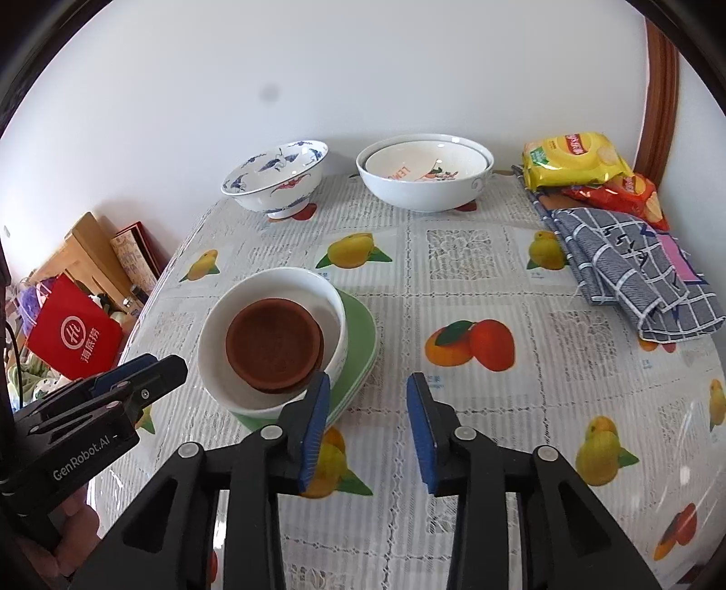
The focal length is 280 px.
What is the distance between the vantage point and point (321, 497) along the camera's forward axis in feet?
0.595

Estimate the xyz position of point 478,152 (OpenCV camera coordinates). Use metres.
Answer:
(0.166, -0.240, 0.355)

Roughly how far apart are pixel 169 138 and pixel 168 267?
0.306m

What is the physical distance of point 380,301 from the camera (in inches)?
11.32

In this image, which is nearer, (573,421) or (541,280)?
(573,421)

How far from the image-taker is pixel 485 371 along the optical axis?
0.225m

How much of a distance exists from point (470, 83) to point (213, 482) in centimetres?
55.1

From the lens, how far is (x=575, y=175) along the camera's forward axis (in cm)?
29.5

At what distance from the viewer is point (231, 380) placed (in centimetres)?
18.9

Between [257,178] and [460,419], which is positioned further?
[257,178]

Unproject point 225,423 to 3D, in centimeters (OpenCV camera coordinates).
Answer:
(-13.8, 11.0, 22.9)

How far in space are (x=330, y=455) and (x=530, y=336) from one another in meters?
0.209

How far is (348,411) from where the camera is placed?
0.224 metres

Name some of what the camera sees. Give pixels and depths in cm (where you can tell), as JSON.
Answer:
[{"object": "blue-patterned bowl", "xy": [277, 176]}, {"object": "white bowl", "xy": [327, 295], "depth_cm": 20.7}, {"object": "red bag", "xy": [77, 336]}, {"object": "folded checked cloth", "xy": [635, 272]}]

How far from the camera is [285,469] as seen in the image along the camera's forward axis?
6.2 centimetres

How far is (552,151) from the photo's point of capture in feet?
1.033

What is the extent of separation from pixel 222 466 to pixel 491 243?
0.338m

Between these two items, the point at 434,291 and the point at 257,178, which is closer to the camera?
the point at 434,291
